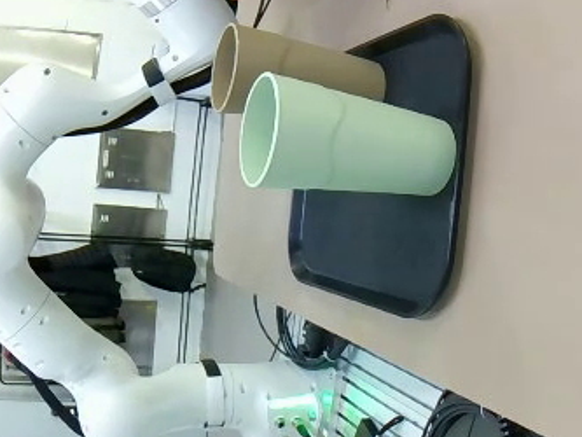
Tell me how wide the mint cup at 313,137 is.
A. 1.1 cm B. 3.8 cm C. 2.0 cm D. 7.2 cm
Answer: D
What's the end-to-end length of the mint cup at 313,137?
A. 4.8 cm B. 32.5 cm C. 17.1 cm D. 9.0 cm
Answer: C
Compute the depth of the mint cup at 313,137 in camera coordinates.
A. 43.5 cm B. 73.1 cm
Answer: A
